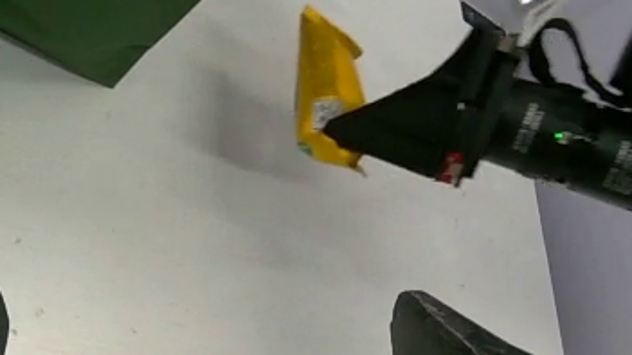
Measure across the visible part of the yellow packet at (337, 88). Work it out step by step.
Actual span ≈ 4.4 cm
Edge pixels: (298, 86), (361, 90)
Apparent span = sqrt((361 - 298)^2 + (90 - 86)^2) = 63 px
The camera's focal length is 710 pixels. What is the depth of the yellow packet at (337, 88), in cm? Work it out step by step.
Distance = focal length * actual span / apparent span = 710 * 4.4 / 63 = 49.6 cm
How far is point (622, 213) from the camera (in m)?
0.84
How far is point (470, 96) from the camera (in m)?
0.43
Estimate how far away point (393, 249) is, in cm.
66.3
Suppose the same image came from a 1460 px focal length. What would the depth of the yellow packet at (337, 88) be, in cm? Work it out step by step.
Distance = focal length * actual span / apparent span = 1460 * 4.4 / 63 = 102.0 cm
